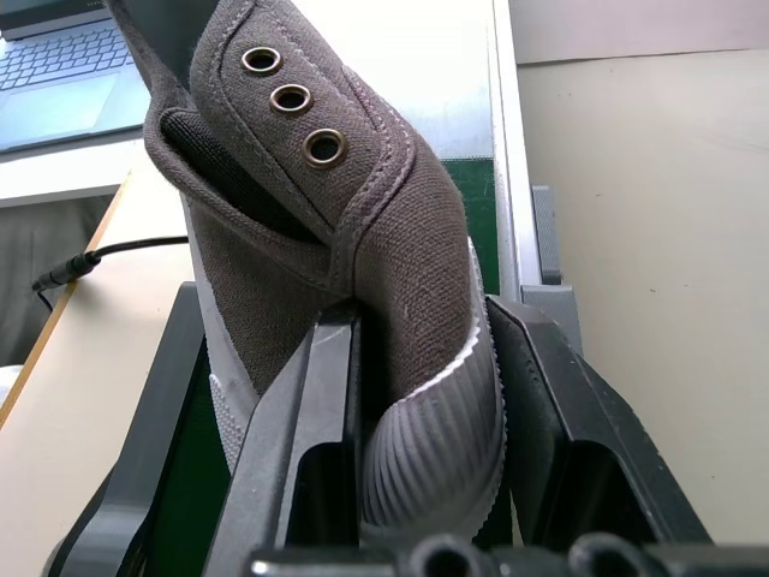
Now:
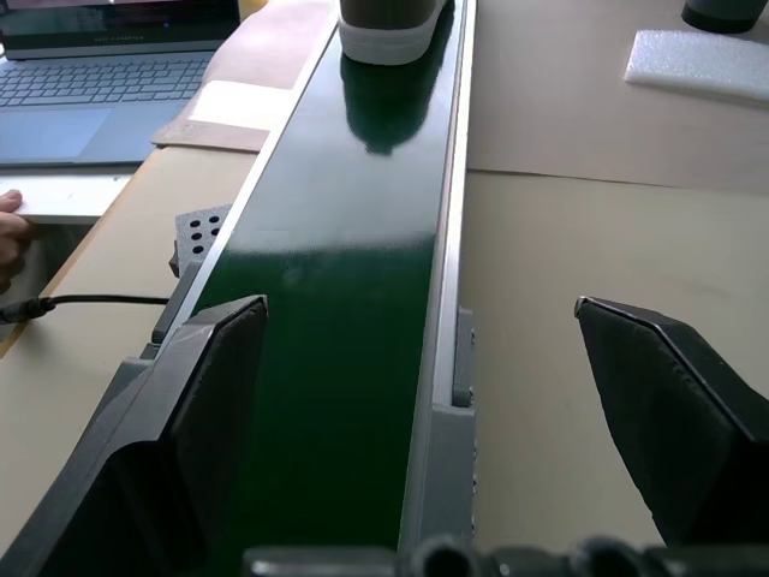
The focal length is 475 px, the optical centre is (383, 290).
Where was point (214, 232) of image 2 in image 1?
hidden
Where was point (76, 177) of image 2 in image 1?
[95, 145]
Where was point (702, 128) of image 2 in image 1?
out of view
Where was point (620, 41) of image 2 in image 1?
out of view
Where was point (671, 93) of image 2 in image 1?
out of view
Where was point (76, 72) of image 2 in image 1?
[75, 42]
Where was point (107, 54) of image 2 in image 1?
[102, 19]
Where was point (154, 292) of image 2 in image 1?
hidden
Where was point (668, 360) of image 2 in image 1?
on the gripper
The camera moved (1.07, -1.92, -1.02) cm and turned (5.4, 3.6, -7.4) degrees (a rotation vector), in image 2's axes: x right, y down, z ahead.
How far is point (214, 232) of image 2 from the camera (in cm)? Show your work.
Same point in image 1: hidden, so can't triangulate
Depth ≈ 22.5 cm
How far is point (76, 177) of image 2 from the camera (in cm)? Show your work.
Same point in image 1: (95, 145)
Lens distortion: small
Without the rotation = (95, 145) rotated by (-5.4, -3.6, 7.4) degrees = (80, 150)
Disparity in y = 150 - 177 = -27 px
Pixels from centre = 150 - 290 = -140 px
Depth = (focal length · move down - pixels from centre · move ahead) / disparity = (475 · (-1.92) - (-140) · (-1.02)) / (-27) = (-912 - 142.8) / (-27) = -1054.8 / (-27) = 39.1 cm
